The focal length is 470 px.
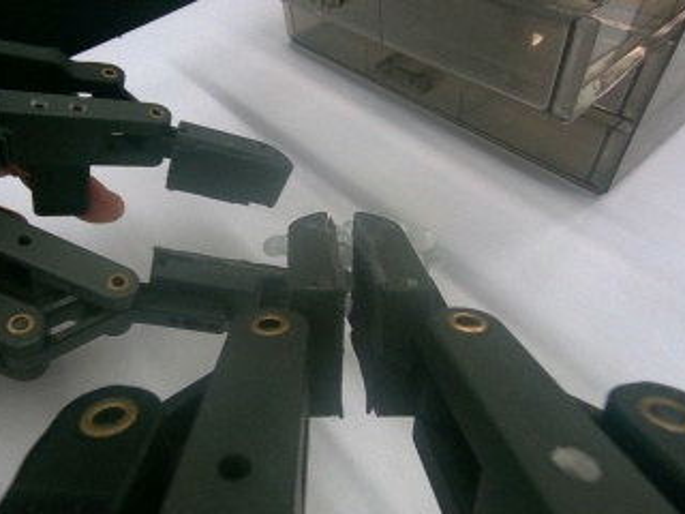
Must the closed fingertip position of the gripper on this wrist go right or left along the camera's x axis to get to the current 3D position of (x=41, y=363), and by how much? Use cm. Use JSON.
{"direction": "left", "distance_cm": 7.0}

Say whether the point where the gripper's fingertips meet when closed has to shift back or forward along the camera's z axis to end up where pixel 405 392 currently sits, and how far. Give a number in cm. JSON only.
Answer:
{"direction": "back", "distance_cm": 2.9}

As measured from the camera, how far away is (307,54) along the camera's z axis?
1.056ft

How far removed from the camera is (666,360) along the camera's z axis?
0.168 meters

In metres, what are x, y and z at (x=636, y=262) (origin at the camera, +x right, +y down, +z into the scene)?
(0.117, 0.002, 0.194)

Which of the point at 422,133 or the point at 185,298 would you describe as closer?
the point at 185,298

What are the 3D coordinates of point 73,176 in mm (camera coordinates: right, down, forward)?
(-93, -28, 154)

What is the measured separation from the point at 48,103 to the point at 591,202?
21.6 centimetres

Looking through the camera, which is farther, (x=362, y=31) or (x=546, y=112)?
(x=362, y=31)

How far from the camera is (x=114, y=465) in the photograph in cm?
4.9

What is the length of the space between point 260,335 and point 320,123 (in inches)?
8.66

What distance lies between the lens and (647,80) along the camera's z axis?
0.583 ft

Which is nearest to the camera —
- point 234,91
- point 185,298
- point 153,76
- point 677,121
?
point 185,298

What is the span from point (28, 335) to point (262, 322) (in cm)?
6.0

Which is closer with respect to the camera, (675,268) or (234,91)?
(675,268)

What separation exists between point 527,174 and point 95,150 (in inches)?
7.41

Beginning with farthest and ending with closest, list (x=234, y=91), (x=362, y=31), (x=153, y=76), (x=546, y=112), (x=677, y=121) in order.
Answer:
1. (x=153, y=76)
2. (x=234, y=91)
3. (x=677, y=121)
4. (x=362, y=31)
5. (x=546, y=112)

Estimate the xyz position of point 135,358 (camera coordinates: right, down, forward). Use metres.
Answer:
(-0.085, 0.042, 0.184)

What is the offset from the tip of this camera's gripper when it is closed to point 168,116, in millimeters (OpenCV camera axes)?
(-57, -52, 34)

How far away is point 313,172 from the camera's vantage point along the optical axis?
0.245 m

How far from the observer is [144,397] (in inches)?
2.32

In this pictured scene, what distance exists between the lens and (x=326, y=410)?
0.083 meters

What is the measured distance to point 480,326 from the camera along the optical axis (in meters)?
0.074

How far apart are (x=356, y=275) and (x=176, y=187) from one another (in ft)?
0.310

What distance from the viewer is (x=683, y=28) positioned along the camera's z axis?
165 mm

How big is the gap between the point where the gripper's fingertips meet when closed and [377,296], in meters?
0.033

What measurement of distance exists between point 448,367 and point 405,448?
0.333 ft
